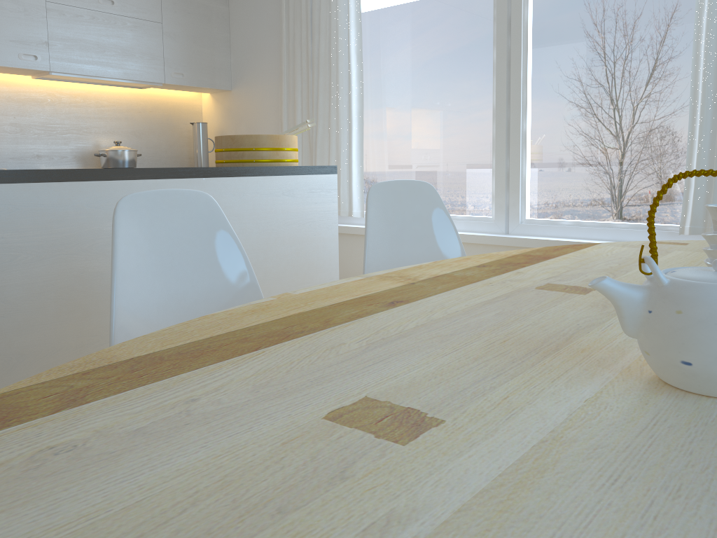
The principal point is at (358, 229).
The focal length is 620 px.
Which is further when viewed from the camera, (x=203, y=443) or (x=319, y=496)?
(x=203, y=443)

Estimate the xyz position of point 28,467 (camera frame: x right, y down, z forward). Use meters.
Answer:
(-0.24, 0.18, 0.46)

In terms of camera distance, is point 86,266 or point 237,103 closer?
point 86,266

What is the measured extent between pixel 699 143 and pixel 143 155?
147 inches

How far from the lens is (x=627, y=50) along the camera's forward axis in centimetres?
307

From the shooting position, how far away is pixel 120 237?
1.28 m

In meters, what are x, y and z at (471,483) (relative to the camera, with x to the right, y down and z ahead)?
(0.08, 0.18, 0.43)

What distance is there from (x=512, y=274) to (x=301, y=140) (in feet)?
10.7

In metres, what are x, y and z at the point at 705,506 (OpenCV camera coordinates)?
(0.22, 0.18, 0.40)

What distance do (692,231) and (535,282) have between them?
2.01 m

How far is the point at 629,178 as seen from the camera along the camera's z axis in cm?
312

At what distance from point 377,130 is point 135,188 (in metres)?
2.26

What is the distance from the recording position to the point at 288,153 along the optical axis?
9.01ft

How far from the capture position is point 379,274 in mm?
1259

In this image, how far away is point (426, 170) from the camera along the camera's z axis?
153 inches

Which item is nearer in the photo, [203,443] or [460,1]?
[203,443]

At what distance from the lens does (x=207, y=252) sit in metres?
1.45

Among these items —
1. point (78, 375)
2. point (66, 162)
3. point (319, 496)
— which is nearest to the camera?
point (319, 496)

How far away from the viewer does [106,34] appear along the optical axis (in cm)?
405

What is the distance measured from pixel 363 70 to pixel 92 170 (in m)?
2.49

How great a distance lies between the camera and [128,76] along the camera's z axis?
4.19 meters

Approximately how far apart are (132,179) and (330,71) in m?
2.26

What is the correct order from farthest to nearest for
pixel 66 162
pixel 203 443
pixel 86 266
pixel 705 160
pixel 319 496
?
1. pixel 66 162
2. pixel 705 160
3. pixel 86 266
4. pixel 203 443
5. pixel 319 496
